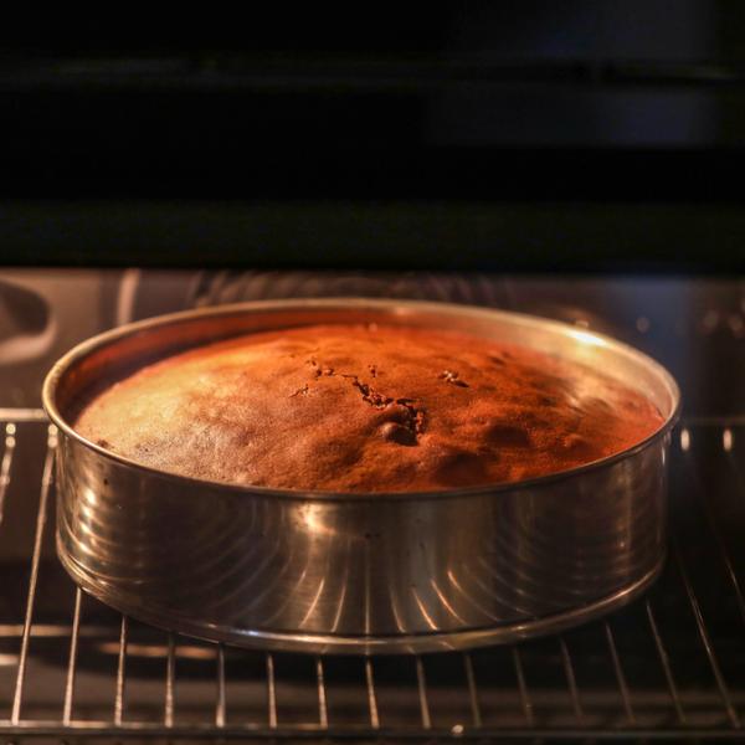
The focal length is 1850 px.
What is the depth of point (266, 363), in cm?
78.7
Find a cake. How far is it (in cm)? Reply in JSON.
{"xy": [364, 414], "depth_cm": 74.0}
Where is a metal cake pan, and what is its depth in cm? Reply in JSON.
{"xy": [356, 537], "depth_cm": 68.5}
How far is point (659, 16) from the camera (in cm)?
61.1
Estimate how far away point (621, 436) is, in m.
0.773
